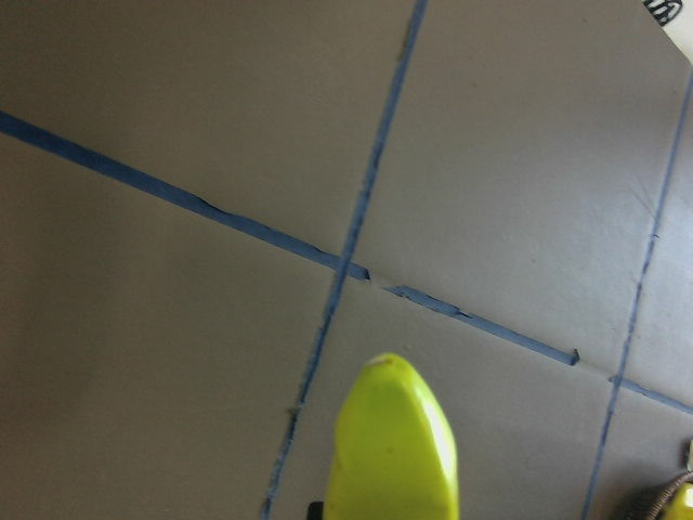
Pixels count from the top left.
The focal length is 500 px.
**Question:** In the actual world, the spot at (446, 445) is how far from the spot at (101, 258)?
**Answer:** 8.8 inches.

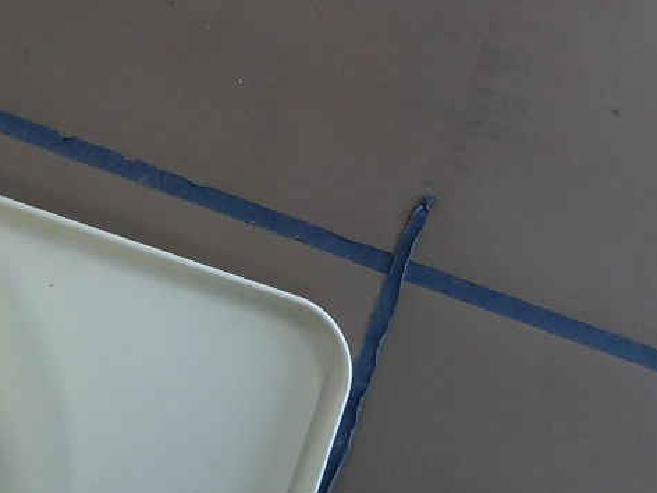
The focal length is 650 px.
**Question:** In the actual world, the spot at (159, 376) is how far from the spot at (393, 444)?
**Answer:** 4.3 inches.

